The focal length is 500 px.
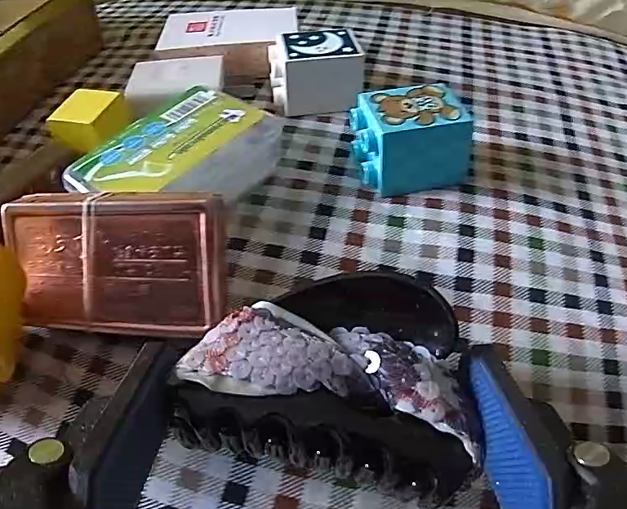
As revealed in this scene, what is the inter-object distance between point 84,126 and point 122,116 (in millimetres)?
21

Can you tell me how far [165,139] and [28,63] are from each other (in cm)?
13.1

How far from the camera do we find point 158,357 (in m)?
0.106

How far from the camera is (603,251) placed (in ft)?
0.574

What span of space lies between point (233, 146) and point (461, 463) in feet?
0.442

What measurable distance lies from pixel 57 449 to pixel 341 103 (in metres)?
0.198

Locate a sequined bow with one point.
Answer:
[335,375]

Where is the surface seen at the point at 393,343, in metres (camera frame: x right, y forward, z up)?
(0.018, 0.108, -0.020)

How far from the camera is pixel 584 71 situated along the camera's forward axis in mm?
263

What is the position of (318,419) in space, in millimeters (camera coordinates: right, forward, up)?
(1, 98, -33)

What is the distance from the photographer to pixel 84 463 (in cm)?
7.3

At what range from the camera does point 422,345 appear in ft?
0.360

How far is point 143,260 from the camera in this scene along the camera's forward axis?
0.459 ft

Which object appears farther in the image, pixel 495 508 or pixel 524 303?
pixel 524 303

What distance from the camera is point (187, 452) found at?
130 millimetres

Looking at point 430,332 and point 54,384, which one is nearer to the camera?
point 430,332

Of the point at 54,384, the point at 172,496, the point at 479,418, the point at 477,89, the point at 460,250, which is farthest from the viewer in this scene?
the point at 477,89

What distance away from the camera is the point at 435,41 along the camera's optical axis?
0.947ft
